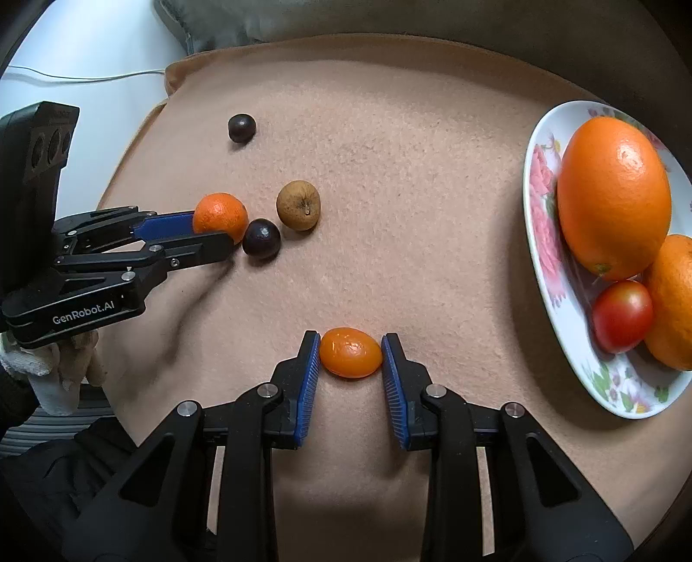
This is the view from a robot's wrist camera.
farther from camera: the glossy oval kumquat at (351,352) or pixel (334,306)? pixel (334,306)
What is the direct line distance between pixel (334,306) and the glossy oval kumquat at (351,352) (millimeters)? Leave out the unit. 32
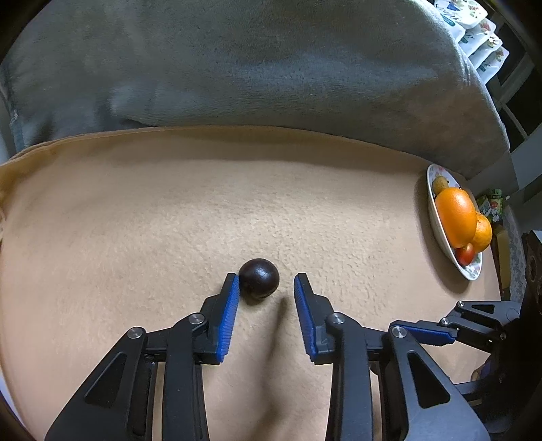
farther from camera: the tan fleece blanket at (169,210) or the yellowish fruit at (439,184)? yellowish fruit
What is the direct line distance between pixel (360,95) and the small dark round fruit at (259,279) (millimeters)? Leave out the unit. 136
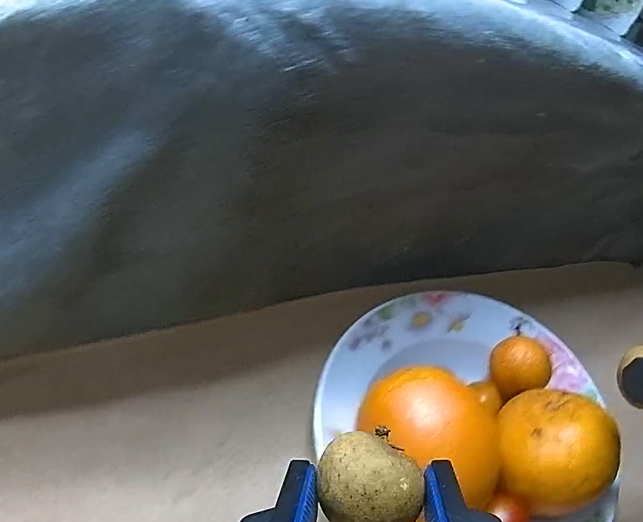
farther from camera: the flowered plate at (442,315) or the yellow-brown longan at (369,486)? flowered plate
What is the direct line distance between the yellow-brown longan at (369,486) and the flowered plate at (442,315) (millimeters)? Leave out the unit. 158
